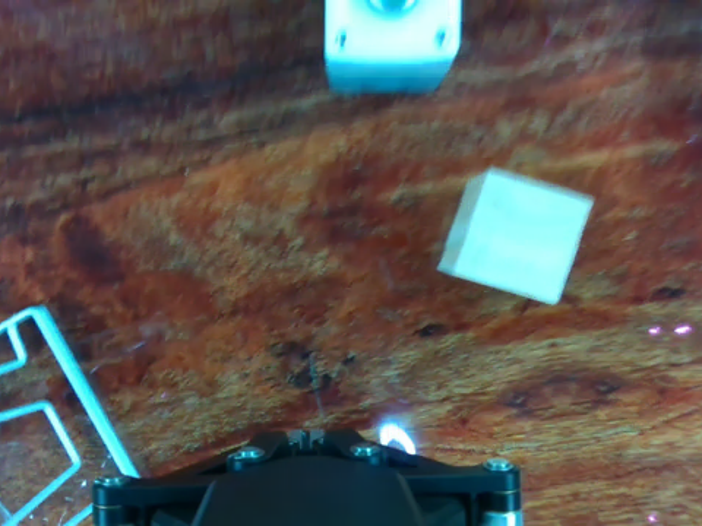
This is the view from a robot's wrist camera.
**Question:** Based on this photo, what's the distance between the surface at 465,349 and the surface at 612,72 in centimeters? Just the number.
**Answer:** 19.6

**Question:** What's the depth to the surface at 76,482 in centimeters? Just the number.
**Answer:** 43.7

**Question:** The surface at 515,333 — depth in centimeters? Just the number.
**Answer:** 43.3

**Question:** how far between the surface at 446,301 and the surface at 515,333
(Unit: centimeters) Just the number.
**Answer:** 4.8

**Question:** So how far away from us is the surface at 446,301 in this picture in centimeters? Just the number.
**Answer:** 43.2

